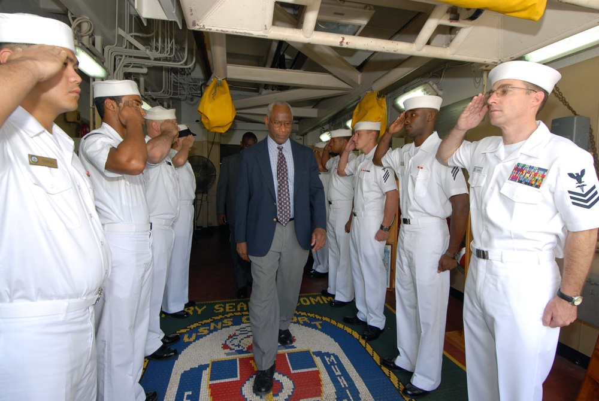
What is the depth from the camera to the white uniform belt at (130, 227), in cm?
218.4
